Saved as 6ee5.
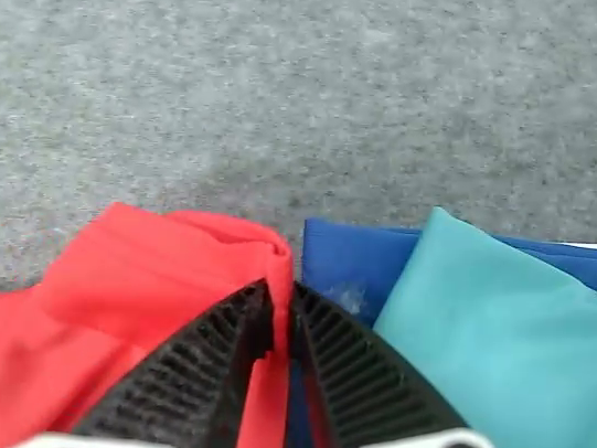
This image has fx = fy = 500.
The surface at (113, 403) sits 9.0 cm from the camera.
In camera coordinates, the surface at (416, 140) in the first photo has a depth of 22.3 cm.
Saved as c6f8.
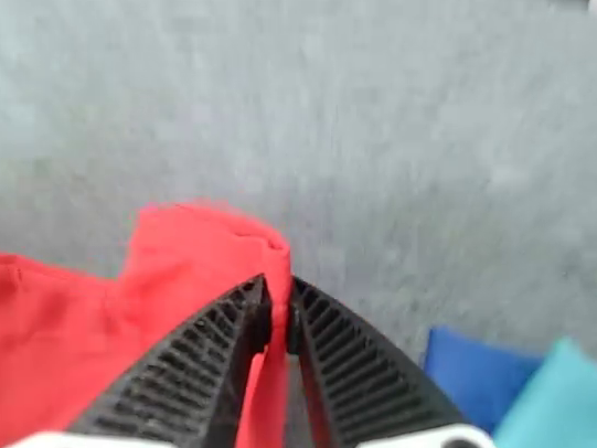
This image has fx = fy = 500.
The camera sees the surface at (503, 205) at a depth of 26.3 cm.
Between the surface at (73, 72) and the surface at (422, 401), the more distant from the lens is the surface at (73, 72).
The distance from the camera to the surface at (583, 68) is 27.4 cm.
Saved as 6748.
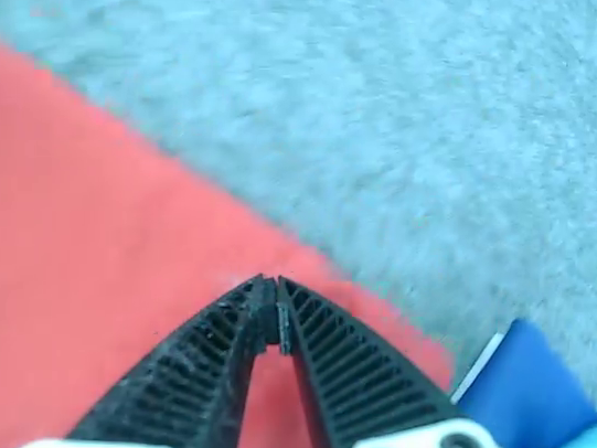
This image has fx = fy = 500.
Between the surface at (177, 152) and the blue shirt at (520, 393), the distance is 15.0 cm.
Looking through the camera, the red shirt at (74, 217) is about 16.8 cm away.
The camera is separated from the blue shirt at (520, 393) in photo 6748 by 17.7 cm.
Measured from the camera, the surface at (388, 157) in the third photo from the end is 22.4 cm away.
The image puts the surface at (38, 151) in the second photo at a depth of 31.0 cm.
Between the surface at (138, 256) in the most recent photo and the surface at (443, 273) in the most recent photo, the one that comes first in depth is the surface at (138, 256) in the most recent photo.
